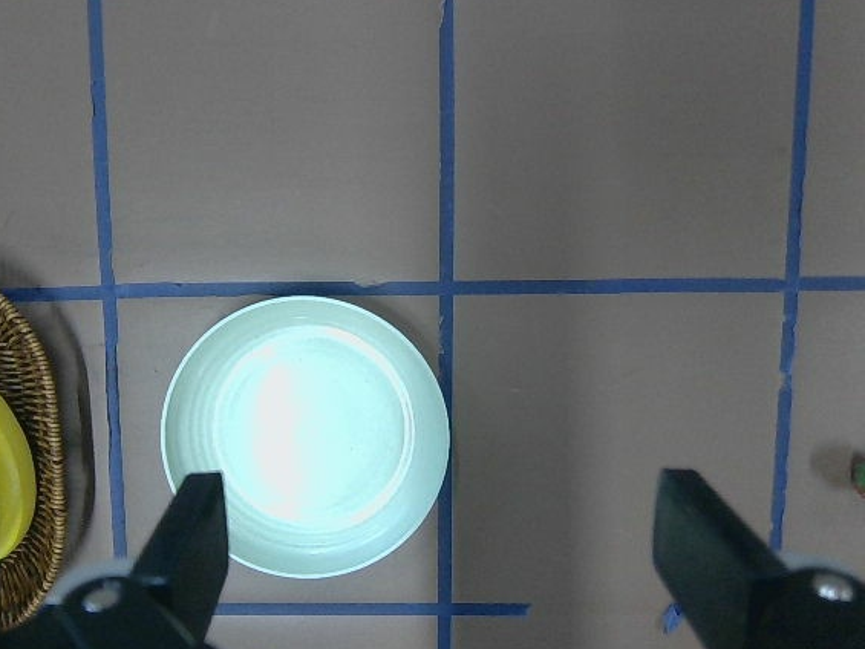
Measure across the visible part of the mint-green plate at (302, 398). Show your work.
Physical size ≈ 20.0 cm
Edge pixels: (213, 327), (403, 541)
Apparent size = √((403 - 213)² + (541 - 327)²) = 286 px
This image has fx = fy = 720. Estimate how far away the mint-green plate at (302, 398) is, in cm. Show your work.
Depth = focal length · physical size / apparent size = 720 · 20.0 / 286 = 50.3 cm
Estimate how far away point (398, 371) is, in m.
0.497
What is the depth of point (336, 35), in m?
0.484
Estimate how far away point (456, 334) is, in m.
0.506
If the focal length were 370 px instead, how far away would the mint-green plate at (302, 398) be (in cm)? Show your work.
Depth = focal length · physical size / apparent size = 370 · 20.0 / 286 = 25.9 cm
